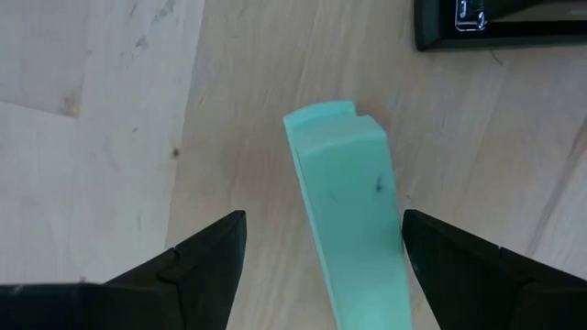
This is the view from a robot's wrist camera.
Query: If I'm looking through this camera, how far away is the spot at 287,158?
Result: 142mm
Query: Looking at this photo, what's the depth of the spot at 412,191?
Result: 149mm
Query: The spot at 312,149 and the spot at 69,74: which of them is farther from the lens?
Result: the spot at 69,74
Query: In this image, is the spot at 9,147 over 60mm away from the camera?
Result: yes
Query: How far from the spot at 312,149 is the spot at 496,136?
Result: 109mm
